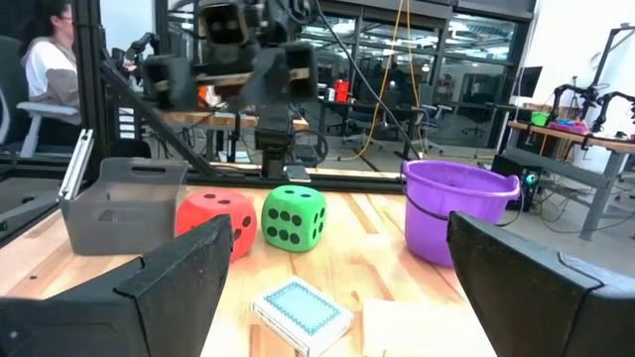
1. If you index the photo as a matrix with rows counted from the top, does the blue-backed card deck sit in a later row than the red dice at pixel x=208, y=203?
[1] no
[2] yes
2
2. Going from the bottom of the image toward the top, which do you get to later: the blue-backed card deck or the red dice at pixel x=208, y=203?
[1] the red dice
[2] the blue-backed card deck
1
